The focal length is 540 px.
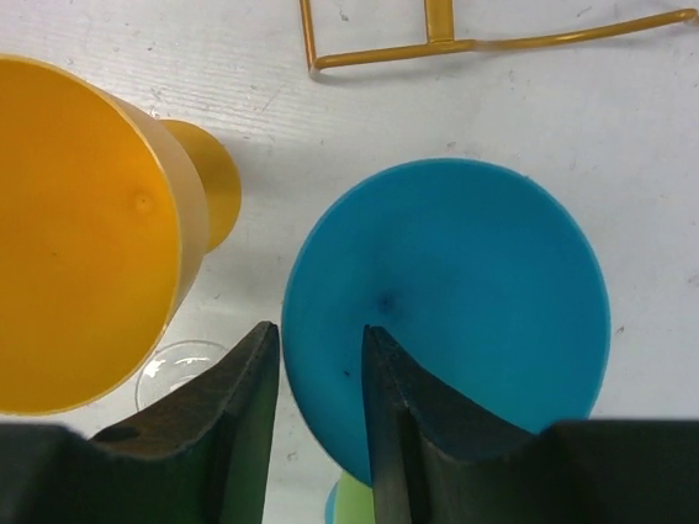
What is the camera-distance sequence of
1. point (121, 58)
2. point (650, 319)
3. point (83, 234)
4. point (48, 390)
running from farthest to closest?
point (650, 319)
point (121, 58)
point (83, 234)
point (48, 390)

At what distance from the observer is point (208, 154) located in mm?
276

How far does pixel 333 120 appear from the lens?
0.929 ft

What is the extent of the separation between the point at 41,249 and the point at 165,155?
0.276 feet

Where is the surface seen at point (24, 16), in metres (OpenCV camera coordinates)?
(-0.162, -0.122, 0.257)

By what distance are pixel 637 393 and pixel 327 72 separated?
26.7cm

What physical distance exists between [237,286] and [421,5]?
0.581ft

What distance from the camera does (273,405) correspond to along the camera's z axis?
13.2cm

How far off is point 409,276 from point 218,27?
189 mm

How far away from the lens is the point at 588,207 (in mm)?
307

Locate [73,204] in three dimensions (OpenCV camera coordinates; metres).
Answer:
(-0.105, -0.022, 0.198)

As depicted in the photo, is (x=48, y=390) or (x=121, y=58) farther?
(x=121, y=58)

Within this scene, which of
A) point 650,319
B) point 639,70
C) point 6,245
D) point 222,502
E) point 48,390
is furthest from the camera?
point 650,319

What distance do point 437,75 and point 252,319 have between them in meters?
0.166

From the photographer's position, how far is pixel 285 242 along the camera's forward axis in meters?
0.293

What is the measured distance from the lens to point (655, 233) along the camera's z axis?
0.314m

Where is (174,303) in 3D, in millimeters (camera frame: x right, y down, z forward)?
(-42, 10, 127)

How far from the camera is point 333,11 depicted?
272mm

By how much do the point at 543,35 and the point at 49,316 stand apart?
0.267 metres

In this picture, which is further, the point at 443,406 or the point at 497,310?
the point at 497,310

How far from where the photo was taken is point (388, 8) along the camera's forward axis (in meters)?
0.275

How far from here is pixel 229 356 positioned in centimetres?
11.2
